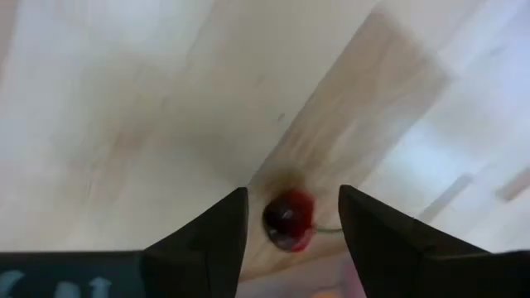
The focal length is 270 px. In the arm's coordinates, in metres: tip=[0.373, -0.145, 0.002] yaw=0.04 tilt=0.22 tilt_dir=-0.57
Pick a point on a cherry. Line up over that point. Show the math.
Cherry: at (288, 220)
Going straight down, the gripper lands at: (285, 181)
Offset right in the image ≈ -0.001 m
Offset up in the image ≈ -0.015 m
Image right, in the arm's axes = (cos(yaw), sin(yaw)) = (cos(0.04), sin(0.04)) = (0.999, 0.040)
Image up, in the arm's axes = (-sin(yaw), cos(yaw)) = (-0.040, 0.999)
Move = offset right · image right + offset up · image up = -0.001 · (0.999, 0.040) + (-0.015) · (-0.040, 0.999) = (0.000, -0.015) m
Goal = tip + move = (0.373, -0.145) + (0.000, -0.015) = (0.373, -0.160) m
Length of the move = √(0.000² + (-0.015)²) = 0.015 m
Lined up before moving (within 0.02 m)? 0.015 < 0.02, so yes
